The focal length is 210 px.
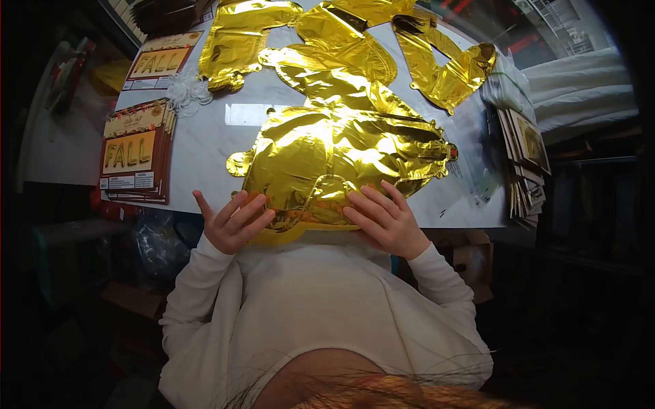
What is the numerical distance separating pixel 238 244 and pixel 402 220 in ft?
0.86

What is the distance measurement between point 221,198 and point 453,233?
83.2cm

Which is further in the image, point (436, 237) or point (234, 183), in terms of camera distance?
point (436, 237)

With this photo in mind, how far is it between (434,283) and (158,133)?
23.61 inches

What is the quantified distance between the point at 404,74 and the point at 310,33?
0.22 m

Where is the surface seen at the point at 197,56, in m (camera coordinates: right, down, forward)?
(-0.272, -0.287, 0.290)

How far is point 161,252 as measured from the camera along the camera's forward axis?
1.837ft

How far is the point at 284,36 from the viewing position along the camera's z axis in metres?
0.33

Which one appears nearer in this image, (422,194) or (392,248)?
(392,248)

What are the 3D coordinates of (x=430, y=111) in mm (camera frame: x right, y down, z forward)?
(218, -187, 393)

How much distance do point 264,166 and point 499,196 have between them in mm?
586

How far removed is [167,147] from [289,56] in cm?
28.0

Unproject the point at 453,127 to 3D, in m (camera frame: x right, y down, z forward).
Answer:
(0.285, -0.162, 0.406)

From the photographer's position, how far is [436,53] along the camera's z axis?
1.306 ft

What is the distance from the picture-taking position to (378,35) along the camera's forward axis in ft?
1.22

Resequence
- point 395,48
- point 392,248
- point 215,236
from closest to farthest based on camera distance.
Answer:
1. point 215,236
2. point 392,248
3. point 395,48

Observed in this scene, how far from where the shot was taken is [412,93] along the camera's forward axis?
387mm

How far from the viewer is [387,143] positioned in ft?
1.22

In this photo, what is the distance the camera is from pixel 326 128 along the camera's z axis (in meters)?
0.35

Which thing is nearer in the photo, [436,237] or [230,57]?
[230,57]

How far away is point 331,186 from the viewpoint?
0.35 meters

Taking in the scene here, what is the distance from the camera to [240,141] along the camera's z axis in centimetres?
32.4

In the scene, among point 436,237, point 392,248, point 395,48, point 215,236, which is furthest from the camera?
point 436,237
